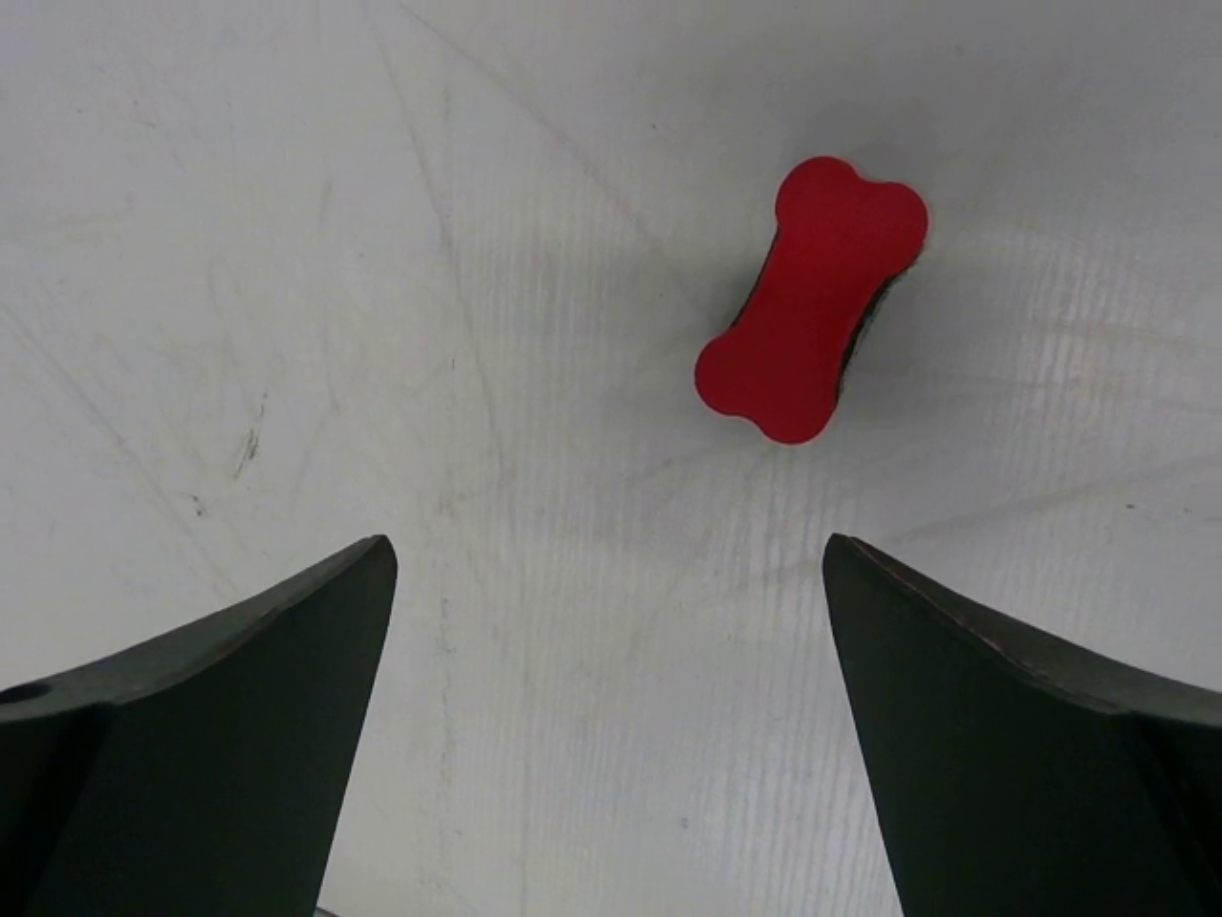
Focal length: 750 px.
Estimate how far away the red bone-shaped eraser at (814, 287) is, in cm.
18.9
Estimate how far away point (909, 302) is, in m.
0.20
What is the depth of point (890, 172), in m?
0.20
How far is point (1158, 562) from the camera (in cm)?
19.7
